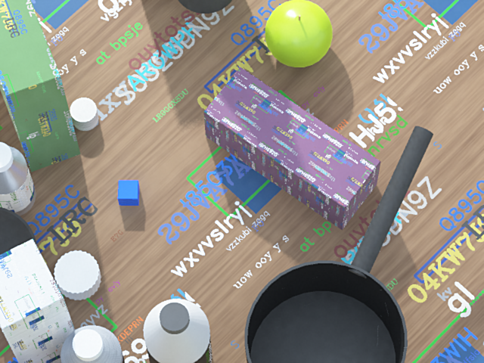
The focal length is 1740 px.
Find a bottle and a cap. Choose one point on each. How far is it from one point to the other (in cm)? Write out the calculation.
Bottle: pixel (178, 333), depth ≈ 174.6 cm
Cap: pixel (77, 275), depth ≈ 190.6 cm
Difference in the image plane ≈ 12.7 cm
Depth difference = 190.6 − 174.6 = 16.0 cm
Total distance = √(difference in the image plane² + depth difference²) = √(12.7² + 16.0²) = 20.4 cm
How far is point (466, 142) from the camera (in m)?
1.987
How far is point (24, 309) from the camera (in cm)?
170.1
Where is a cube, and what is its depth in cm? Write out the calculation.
Location: (128, 193)
Edges: (128, 181), (128, 205)
Size in pixels = 205 − 181 = 24 px
True size ≈ 2.7 cm
Depth = focal length × true size / size in pixels = 1740 × 2.7 / 24 = 195.8 cm
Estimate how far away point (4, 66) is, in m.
1.789
